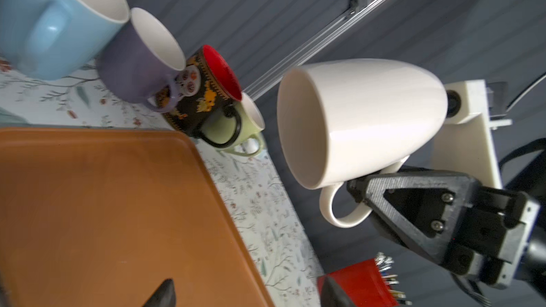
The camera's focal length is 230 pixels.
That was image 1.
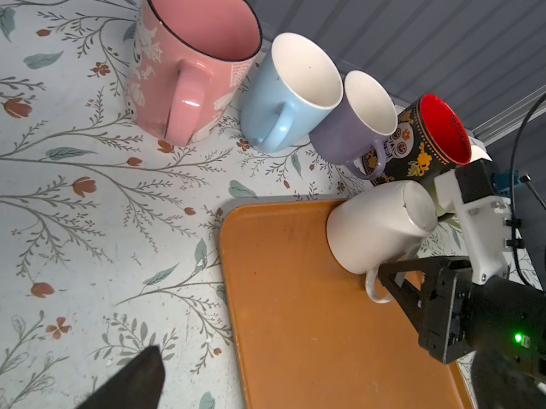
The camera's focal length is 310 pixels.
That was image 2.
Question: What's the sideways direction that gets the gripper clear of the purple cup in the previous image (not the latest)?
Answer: Right.

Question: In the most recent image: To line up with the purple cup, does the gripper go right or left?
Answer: Right.

